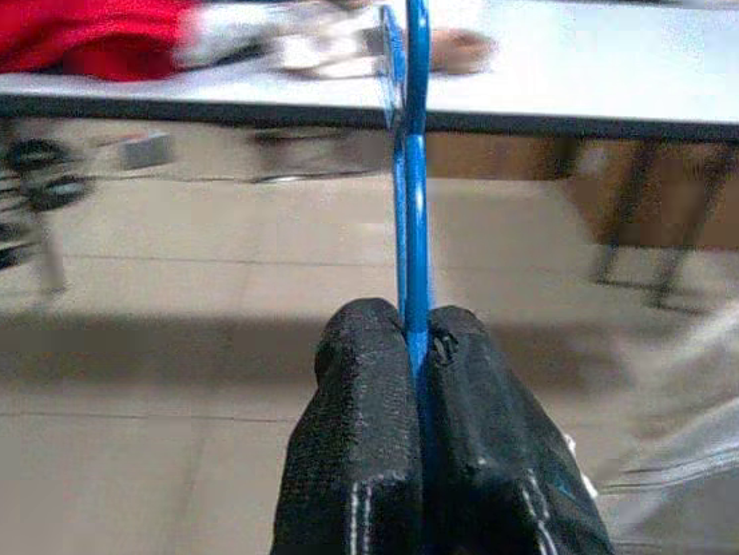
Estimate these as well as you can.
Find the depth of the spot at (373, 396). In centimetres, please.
It's roughly 6.6 centimetres from the lens.
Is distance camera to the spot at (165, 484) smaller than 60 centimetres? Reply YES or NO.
NO
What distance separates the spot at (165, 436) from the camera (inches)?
Around 36.9 inches.
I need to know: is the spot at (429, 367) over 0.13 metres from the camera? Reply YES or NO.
NO
